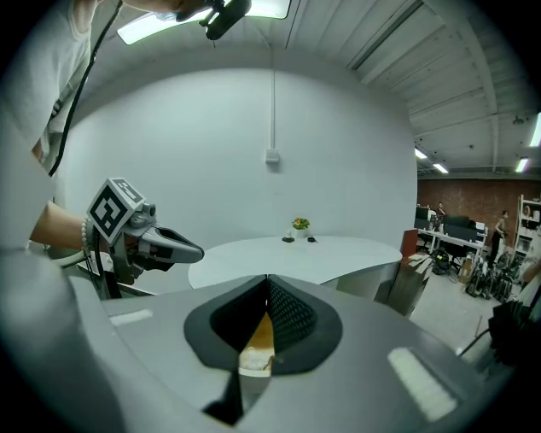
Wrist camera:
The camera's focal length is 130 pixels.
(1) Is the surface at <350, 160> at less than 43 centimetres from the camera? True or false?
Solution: False.
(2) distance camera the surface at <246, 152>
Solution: Around 84.0 centimetres.
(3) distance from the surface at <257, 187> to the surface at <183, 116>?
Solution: Around 83.4 centimetres.
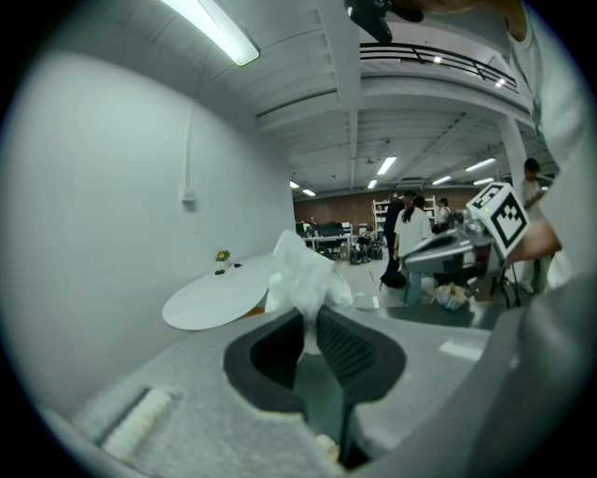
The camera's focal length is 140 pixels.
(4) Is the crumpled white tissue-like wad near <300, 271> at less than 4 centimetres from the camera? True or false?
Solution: False.
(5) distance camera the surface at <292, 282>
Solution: Around 10.0 centimetres.
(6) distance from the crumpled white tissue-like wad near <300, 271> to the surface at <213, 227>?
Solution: Around 114.6 centimetres.
